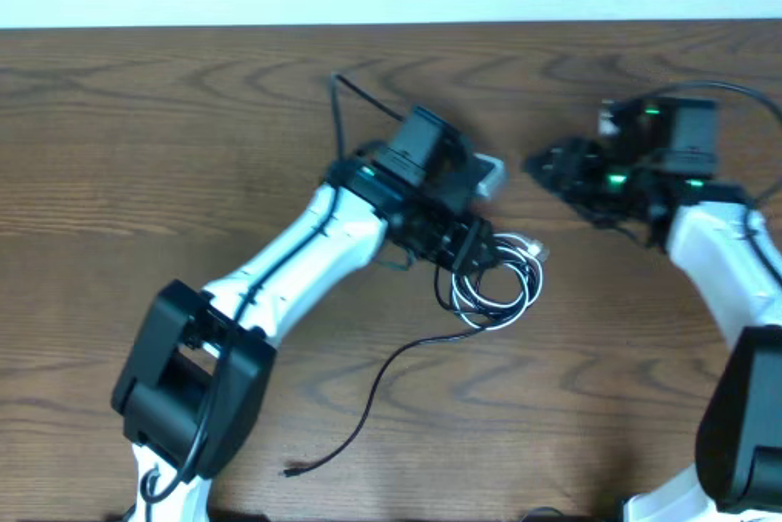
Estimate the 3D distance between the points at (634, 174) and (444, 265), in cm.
22.1
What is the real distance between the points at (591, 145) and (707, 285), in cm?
25.0
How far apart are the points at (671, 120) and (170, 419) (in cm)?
53.6
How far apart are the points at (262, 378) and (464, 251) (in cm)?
32.1
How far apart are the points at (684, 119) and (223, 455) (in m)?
0.513
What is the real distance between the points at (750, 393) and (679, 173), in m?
0.290
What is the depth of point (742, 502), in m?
0.465
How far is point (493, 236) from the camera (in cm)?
76.5
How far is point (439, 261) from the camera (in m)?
0.748
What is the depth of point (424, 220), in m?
0.710
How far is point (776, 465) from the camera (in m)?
0.452
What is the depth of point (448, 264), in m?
0.738
